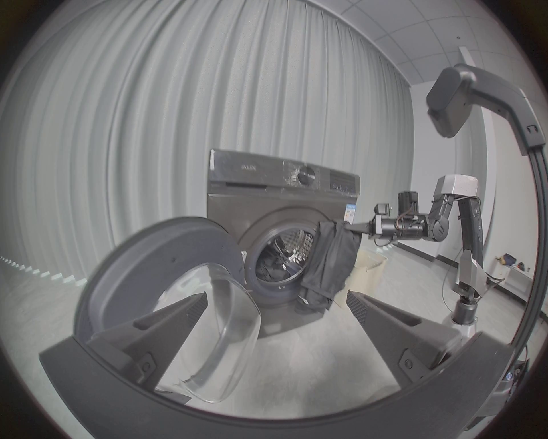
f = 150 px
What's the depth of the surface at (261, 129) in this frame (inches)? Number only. 34.6
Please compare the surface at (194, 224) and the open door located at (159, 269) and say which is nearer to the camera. open door located at (159, 269)
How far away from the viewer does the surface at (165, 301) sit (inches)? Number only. 6.3
